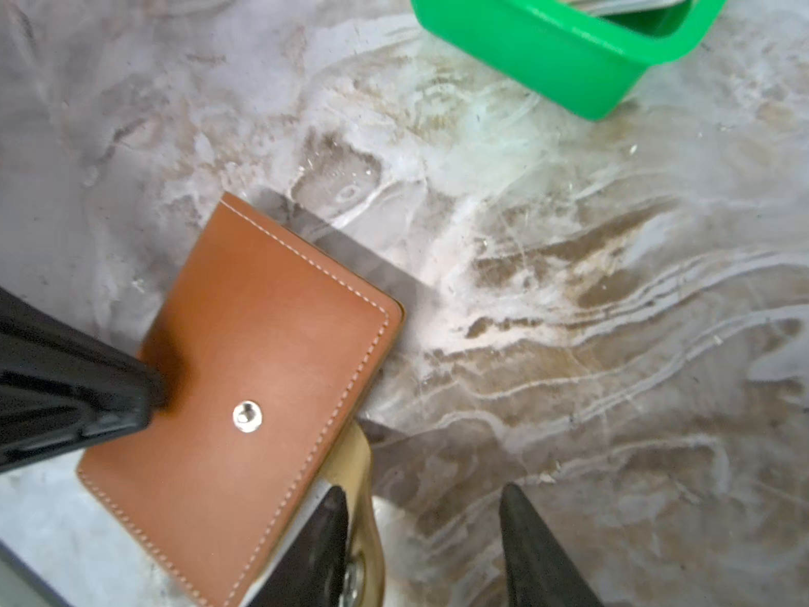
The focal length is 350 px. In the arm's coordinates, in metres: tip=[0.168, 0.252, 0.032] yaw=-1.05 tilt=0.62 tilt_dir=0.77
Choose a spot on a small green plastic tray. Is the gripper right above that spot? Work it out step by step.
Small green plastic tray: pixel (577, 56)
Going straight down, the gripper lands at: (436, 480)
Gap right in the image ~ 0.042 m
Gap up in the image ~ 0.111 m
Image right, in the arm's axes = (cos(yaw), sin(yaw)) = (cos(-1.05), sin(-1.05)) = (0.498, -0.867)
Image up, in the arm's axes = (-sin(yaw), cos(yaw)) = (0.867, 0.498)
Move = gap right * image right + gap up * image up = 0.042 * (0.498, -0.867) + 0.111 * (0.867, 0.498) = (0.117, 0.019) m
Goal = tip + move = (0.168, 0.252) + (0.117, 0.019) = (0.285, 0.271) m
Length of the move = sqrt(0.117**2 + 0.019**2) = 0.119 m
Lined up (within 0.02 m)? 0.119 >= 0.02, so no
